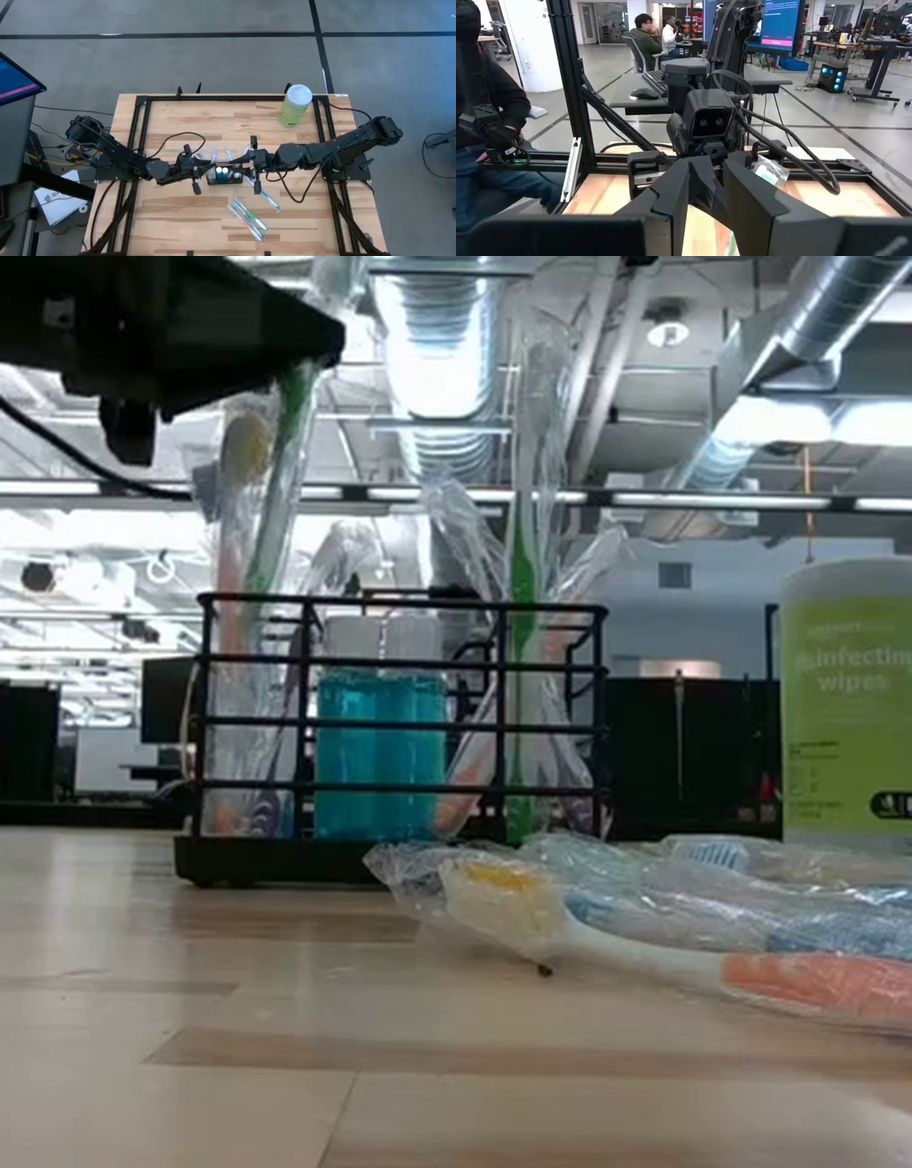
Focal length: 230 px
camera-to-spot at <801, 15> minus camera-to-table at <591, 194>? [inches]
8.0
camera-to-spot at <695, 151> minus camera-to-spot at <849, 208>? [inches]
-9.7
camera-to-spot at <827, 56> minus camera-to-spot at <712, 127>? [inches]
177.4
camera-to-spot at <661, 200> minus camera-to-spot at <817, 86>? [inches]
-183.3
